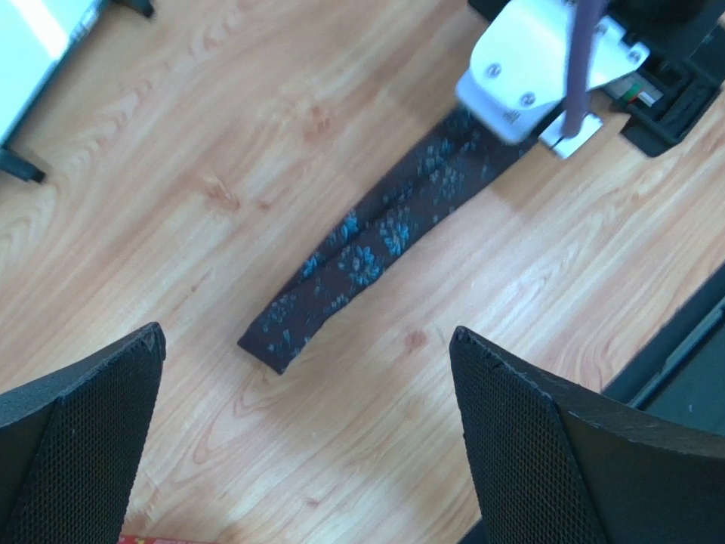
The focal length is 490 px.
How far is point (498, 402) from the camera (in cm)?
11.0
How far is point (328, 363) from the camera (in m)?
0.342
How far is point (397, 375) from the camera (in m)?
0.340
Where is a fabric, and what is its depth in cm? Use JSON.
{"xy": [461, 156], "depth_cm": 33.7}
